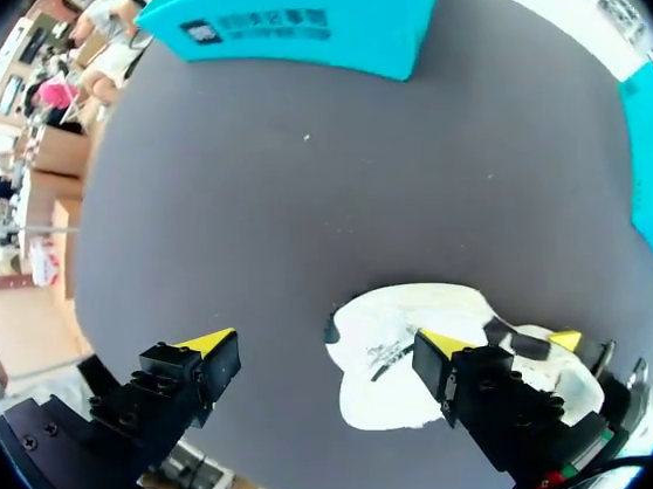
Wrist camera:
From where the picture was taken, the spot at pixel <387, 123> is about 22 cm away.
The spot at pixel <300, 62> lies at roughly 24 cm from the camera.
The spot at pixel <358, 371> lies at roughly 17 cm from the camera.
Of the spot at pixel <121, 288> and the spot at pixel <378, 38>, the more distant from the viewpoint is the spot at pixel <121, 288>.
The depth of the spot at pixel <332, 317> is 19 cm.
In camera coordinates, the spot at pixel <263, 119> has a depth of 25 cm.
